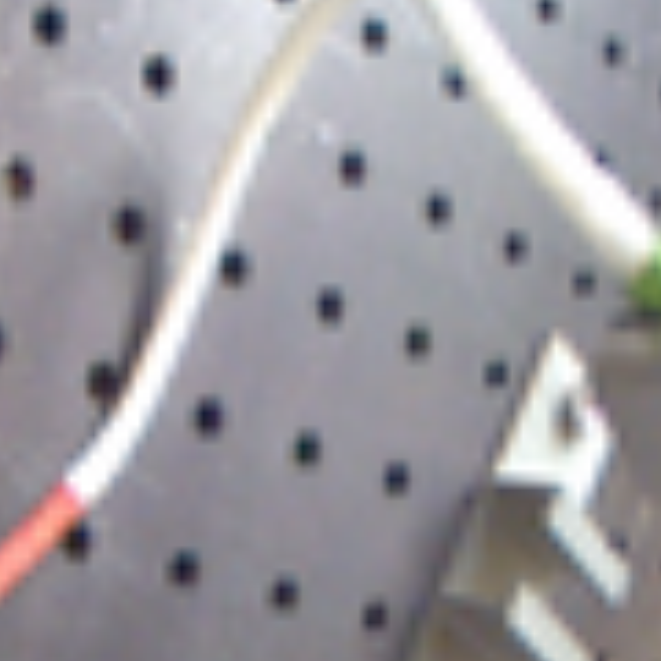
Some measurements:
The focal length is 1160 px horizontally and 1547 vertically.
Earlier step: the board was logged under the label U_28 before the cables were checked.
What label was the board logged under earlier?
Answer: Label U_28
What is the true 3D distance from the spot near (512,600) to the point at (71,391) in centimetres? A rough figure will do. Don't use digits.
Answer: ten centimetres
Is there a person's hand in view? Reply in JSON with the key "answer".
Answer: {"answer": "no"}
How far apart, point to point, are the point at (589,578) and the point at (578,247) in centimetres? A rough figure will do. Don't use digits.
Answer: seven centimetres
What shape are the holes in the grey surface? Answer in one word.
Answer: Round
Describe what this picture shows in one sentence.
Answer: A blurry view of a grey surface dotted with dark holes, with two pale cable-like strips crossing it and a white angular piece at the lower right.
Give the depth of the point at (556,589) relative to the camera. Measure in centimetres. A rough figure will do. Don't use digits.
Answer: twenty-nine centimetres
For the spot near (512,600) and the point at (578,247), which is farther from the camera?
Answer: the point at (578,247)
